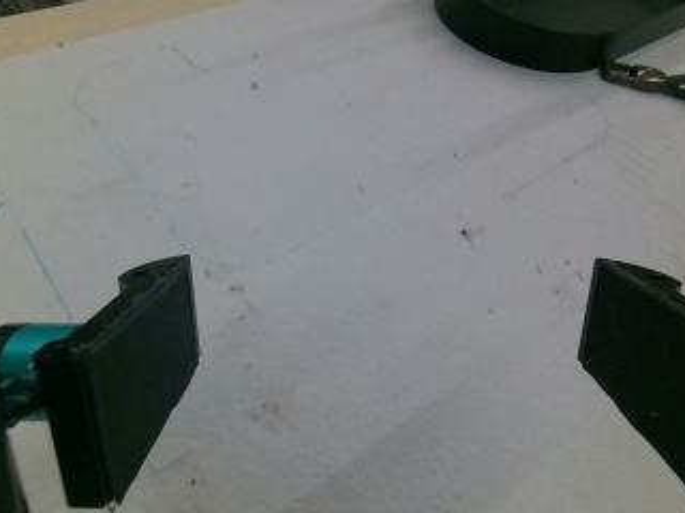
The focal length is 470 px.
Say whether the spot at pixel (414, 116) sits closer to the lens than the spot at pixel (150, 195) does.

no

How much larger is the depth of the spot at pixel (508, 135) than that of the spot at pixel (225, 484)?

~13.0 centimeters

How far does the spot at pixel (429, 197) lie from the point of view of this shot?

~24.5 centimeters

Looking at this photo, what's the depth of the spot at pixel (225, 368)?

~17.9 centimeters

